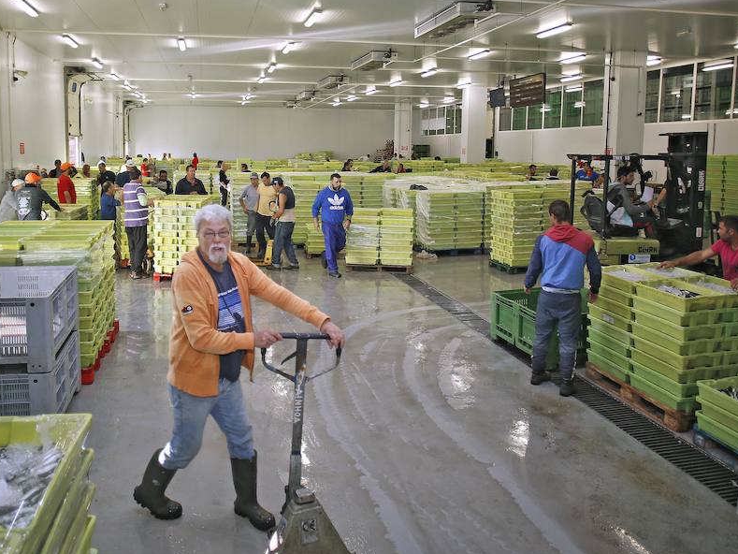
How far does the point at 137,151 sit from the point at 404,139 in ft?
63.2

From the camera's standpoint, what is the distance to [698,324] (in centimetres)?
626

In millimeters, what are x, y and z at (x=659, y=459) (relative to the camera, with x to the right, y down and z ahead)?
(2341, 1472, 5809)

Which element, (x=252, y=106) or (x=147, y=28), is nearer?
(x=147, y=28)

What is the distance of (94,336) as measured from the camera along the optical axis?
7.43m

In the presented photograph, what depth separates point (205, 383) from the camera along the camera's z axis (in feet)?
13.5

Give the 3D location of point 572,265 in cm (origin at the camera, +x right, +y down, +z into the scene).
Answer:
(200, -11, 707)

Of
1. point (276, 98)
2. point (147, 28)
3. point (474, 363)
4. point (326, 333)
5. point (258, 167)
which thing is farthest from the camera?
point (276, 98)

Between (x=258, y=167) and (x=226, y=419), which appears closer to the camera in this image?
(x=226, y=419)

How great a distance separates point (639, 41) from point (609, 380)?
15.2 metres

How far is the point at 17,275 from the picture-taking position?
648 cm

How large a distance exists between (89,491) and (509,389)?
4.93 meters

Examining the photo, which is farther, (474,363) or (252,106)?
(252,106)

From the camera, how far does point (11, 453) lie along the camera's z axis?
3141mm

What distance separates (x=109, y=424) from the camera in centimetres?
632

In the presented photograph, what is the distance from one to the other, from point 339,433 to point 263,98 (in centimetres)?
3776

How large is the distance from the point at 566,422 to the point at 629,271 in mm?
1875

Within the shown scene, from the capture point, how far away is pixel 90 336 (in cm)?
724

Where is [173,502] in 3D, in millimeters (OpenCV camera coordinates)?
(-1273, 1471, 4673)

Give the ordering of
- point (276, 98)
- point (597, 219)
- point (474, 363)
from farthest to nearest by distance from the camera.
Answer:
1. point (276, 98)
2. point (597, 219)
3. point (474, 363)

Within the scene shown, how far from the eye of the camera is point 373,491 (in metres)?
5.19

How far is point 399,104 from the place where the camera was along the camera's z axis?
42423mm

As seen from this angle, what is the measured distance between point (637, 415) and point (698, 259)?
6.57 ft
